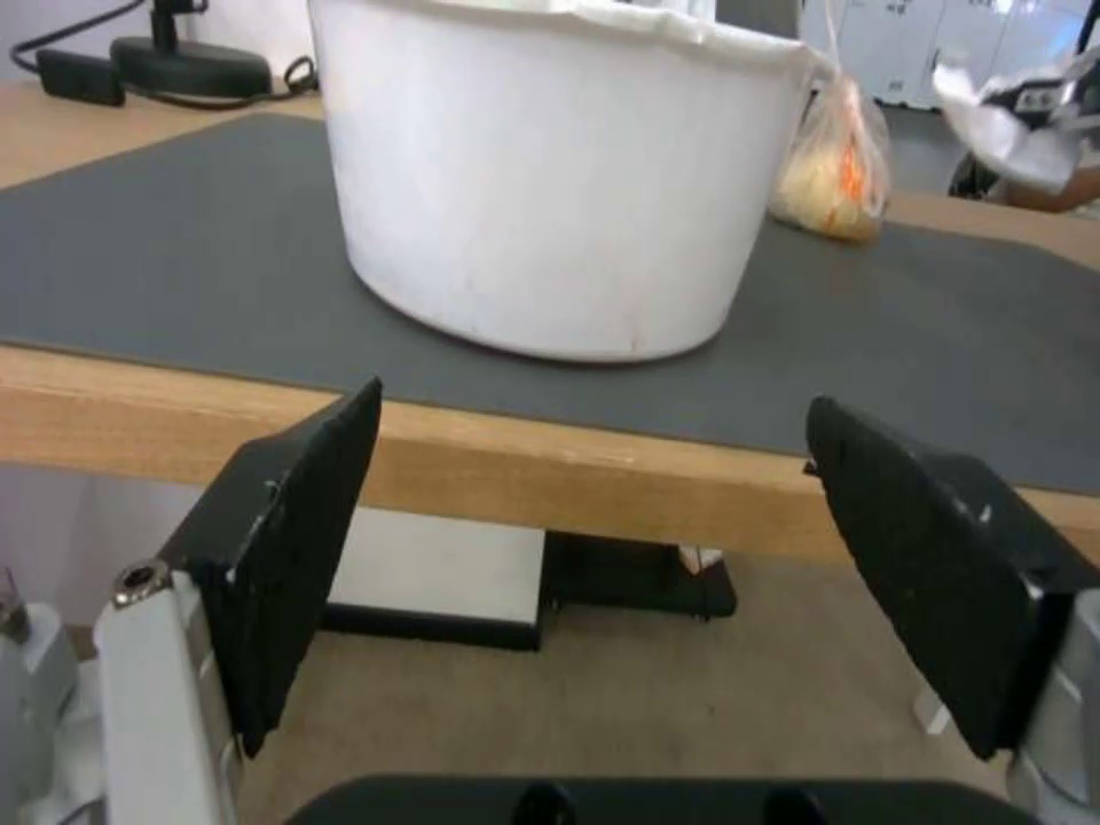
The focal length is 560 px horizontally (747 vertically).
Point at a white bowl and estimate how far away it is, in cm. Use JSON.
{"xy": [551, 171], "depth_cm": 17.3}
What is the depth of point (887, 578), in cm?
10.0
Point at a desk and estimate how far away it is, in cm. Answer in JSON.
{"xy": [515, 471], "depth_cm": 17.7}
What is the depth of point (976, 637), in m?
0.081
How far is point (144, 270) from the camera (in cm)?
22.0
